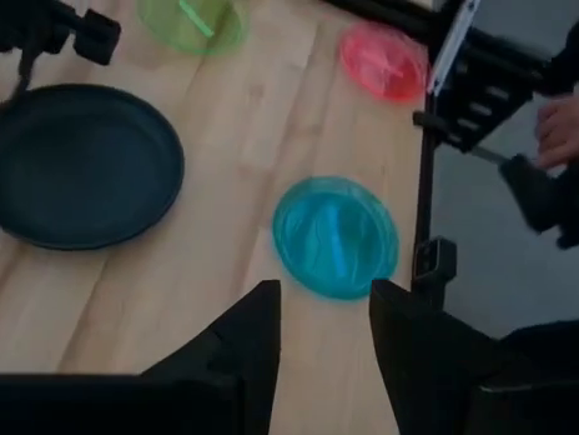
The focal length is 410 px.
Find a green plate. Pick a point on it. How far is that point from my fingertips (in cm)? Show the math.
Where the fingertips would meet: pixel (332, 299), depth ≈ 11.0 cm
Green plate: pixel (199, 25), depth ≈ 57.0 cm
Forward = object depth − fingertip depth = 57.0 − 11.0 = 46.0 cm
Right of the fingertips ≈ -14.6 cm
Down from the fingertips ≈ -30.7 cm
Distance = √(forward² + right² + down²) = √(46.0² + (-14.6)² + (-30.7)²) = 57.2 cm
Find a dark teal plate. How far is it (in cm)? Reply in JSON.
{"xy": [335, 233], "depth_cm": 49.1}
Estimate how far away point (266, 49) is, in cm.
59.0
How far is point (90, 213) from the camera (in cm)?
40.5
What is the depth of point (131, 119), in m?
0.462
